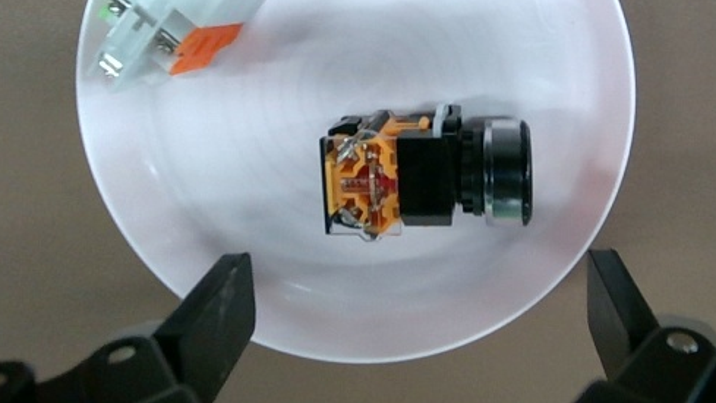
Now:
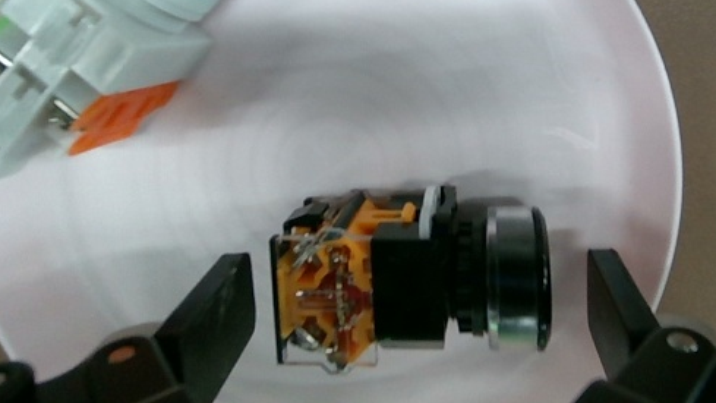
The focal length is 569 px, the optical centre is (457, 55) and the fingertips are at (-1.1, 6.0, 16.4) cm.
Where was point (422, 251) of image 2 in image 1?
[435, 148]
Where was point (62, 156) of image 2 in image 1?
[162, 76]
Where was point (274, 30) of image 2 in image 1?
out of view
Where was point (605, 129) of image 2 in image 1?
[578, 64]
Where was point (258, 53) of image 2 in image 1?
[304, 2]
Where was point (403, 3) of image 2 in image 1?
out of view
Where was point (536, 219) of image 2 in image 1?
[523, 128]
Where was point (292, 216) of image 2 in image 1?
[334, 126]
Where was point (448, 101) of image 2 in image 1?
[455, 40]
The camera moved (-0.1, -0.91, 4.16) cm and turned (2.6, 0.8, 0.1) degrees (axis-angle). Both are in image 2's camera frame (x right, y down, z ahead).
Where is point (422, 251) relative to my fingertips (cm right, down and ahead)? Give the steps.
Match in image 1: (435, 148)
Lens distortion: small
With the camera's turn undone = (435, 148) rotated by (-2.6, -0.8, -0.1) degrees = (427, 175)
Disparity in y = 175 − 251 = -76 px
Pixels from centre = 175 − 55 = 120 px
Depth = (focal length × move down − pixels from centre × move ahead) ÷ disparity = (569 × (-0.91) − 120 × 4.16) ÷ (-76) = (-517.79 − 499.2) ÷ (-76) = -1016.99 ÷ (-76) = 13.4 cm
Right of the camera = (x − centre x) × depth ÷ focal length = (422 − 457) × 13.4 ÷ 569 = -0.8 cm
Down from the camera = (y − centre y) × depth ÷ focal length = (251 − 55) × 13.4 ÷ 569 = 4.6 cm
Offset = (right, down, depth) − fingertips = (-0.8, 4.6, 13.4) − (-1.1, 6.0, 16.4) = (0.3, -1.4, -3.0) cm
Between the fingers? maybe
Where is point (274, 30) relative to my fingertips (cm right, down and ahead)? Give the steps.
Match in image 1: out of view, so can't triangulate
Estimated depth ≈ 15.3 cm
Right of the camera = (x − centre x) × depth ÷ focal length = (274 − 457) × 15.3 ÷ 569 = -4.9 cm
Down from the camera = (y − centre y) × depth ÷ focal length = (30 − 55) × 15.3 ÷ 569 = -0.7 cm
Offset = (right, down, depth) − fingertips = (-4.9, -0.7, 15.3) − (-1.1, 6.0, 16.4) = (-3.8, -6.7, -1.1) cm
Between the fingers? no
